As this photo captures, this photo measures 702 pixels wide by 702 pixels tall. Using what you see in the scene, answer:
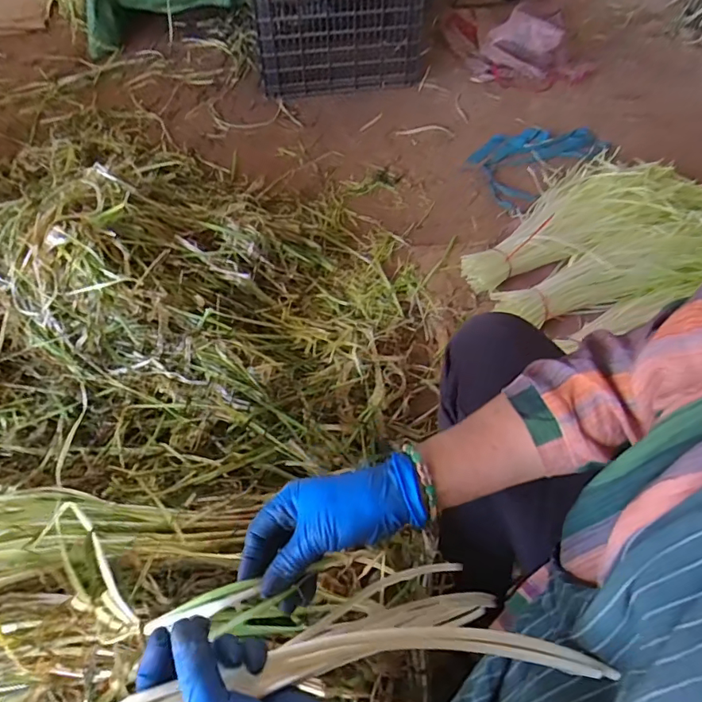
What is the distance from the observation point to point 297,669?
1.000 feet

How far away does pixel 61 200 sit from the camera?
3.066ft

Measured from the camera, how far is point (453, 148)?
1.380 meters

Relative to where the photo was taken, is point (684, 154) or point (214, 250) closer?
point (214, 250)

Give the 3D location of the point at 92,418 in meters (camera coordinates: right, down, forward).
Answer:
(-0.441, 0.116, 0.849)

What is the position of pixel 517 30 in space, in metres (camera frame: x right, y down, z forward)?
(0.514, -0.989, 1.537)

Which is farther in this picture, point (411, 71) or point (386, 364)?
point (411, 71)

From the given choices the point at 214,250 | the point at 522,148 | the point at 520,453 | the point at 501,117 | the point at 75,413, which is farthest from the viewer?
the point at 501,117

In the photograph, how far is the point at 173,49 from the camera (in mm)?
1603

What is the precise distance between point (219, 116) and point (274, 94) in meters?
0.185

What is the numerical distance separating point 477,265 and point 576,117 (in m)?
0.827

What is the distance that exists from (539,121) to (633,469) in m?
1.441

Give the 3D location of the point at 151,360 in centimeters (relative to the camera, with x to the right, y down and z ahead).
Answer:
(-34.8, 1.6, 86.7)

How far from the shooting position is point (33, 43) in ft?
5.196

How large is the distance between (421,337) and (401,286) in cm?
13.3

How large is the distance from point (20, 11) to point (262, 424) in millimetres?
1769

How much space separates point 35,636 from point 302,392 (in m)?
0.480

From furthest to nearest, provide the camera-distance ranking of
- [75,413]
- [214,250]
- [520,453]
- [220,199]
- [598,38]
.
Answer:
[598,38] → [220,199] → [214,250] → [75,413] → [520,453]

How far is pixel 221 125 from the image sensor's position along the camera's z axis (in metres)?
1.396

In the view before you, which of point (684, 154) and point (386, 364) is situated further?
point (684, 154)

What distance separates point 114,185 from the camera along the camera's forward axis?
0.971 meters

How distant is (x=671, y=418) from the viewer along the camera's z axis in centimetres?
27.2

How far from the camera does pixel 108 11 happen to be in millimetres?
1553
